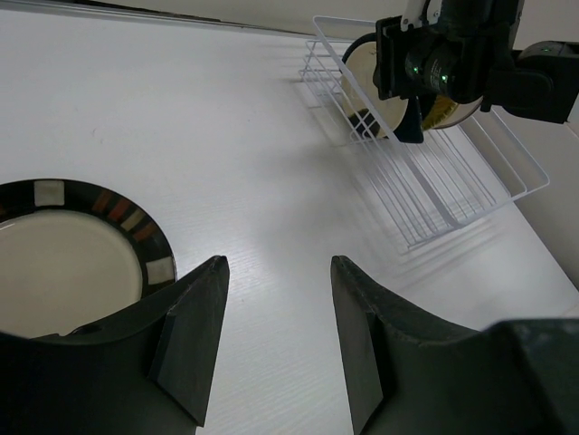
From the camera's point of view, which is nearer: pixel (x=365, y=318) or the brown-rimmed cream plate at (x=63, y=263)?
pixel (x=365, y=318)

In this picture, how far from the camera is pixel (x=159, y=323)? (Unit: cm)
7.8 centimeters

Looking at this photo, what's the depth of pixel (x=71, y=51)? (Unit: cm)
48.1 centimeters

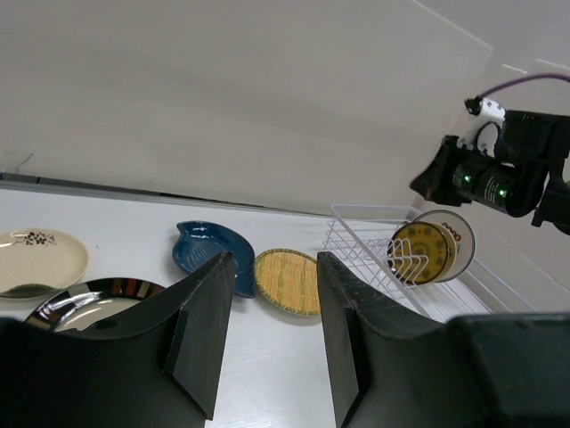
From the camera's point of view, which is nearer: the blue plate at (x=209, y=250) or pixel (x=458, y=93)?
the blue plate at (x=209, y=250)

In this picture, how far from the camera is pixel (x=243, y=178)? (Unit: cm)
86.4 centimeters

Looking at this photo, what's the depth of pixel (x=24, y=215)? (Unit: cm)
59.9 centimeters

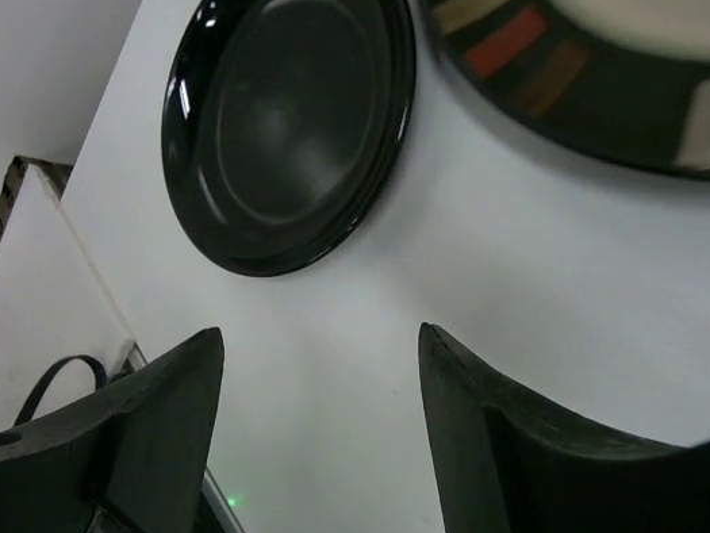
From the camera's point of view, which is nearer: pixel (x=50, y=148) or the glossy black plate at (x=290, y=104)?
the glossy black plate at (x=290, y=104)

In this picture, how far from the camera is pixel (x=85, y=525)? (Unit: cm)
6.8 centimeters

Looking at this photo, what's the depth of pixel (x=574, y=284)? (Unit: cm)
16.6 centimeters

